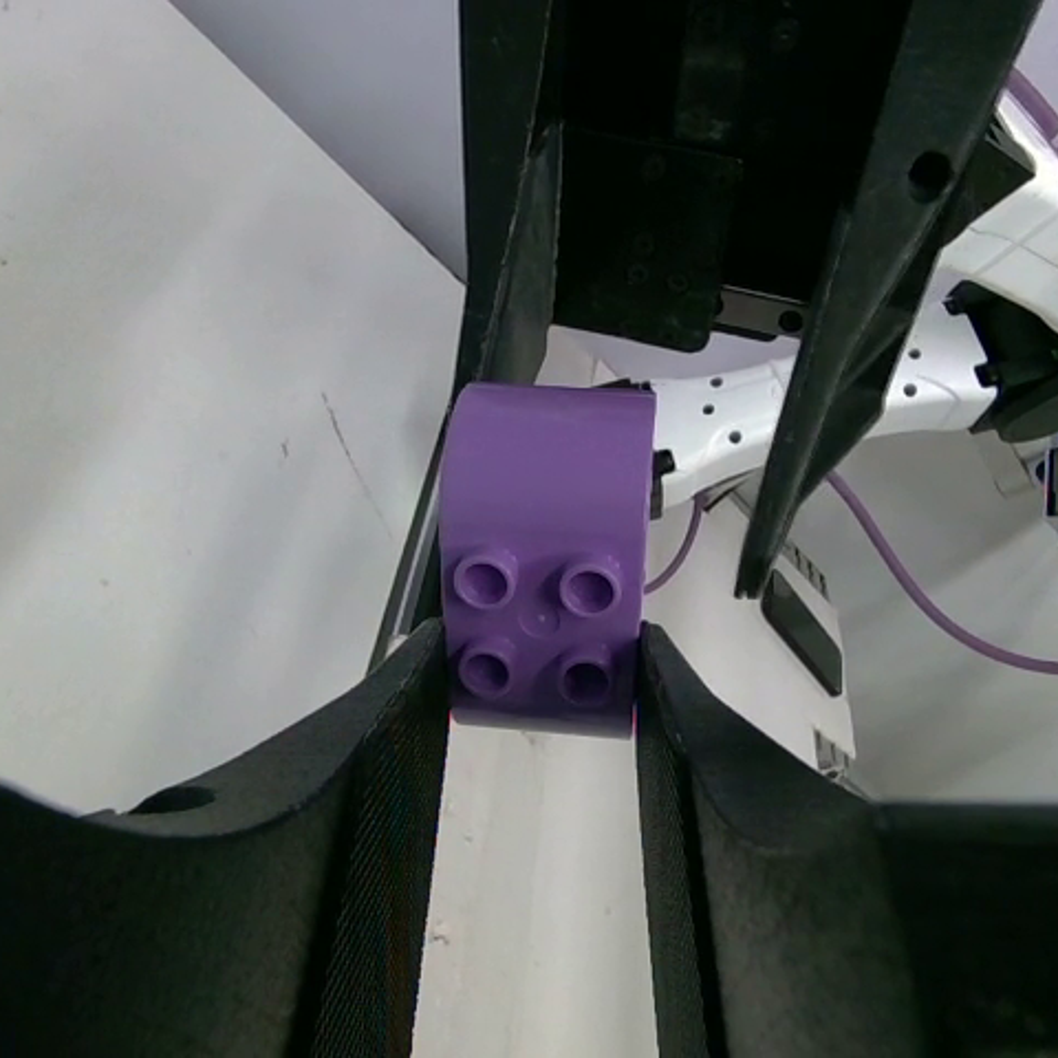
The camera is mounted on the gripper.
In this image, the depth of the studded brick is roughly 13 cm.
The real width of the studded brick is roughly 3 cm.
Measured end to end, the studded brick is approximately 5 cm.
